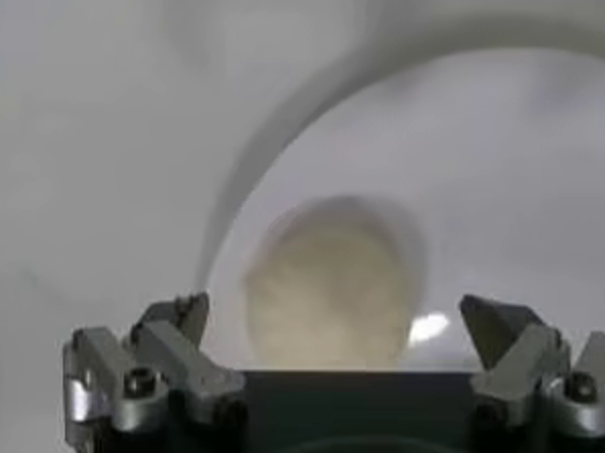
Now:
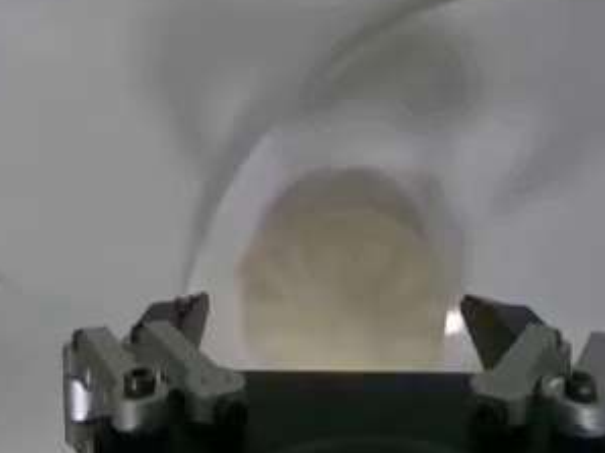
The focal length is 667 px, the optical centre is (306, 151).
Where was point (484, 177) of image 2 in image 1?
[444, 204]
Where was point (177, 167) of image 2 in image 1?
[193, 194]
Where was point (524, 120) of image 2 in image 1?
[477, 158]
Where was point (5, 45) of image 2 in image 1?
[49, 91]
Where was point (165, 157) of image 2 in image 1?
[183, 185]
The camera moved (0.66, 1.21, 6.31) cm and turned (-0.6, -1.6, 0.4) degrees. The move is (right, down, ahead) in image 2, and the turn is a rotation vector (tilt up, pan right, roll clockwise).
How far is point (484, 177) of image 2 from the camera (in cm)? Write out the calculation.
Match in image 1: (444, 204)
Lens distortion: small
Without the rotation = (444, 204) rotated by (0.6, 1.6, -0.4) degrees = (464, 196)
Shift in x = 464 - 484 = -20 px
Pixels from centre = 464 - 306 = 158 px
Depth = (focal length * move right - pixels from centre * move ahead) / shift = (667 * 0.66 - 158 * 6.31) / (-20) = (440.22 - 996.98) / (-20) = -556.76 / (-20) = 27.8 cm
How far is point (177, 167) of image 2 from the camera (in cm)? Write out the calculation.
Match in image 1: (193, 194)
Lens distortion: small
Without the rotation = (193, 194) rotated by (0.6, 1.6, -0.4) degrees = (212, 188)
Shift in x = 212 - 177 = 35 px
Pixels from centre = 212 - 306 = -94 px
Depth = (focal length * move right - pixels from centre * move ahead) / shift = (667 * 0.66 - (-94) * 6.31) / 35 = (440.22 - (-593.14)) / 35 = 1033.36 / 35 = 29.5 cm
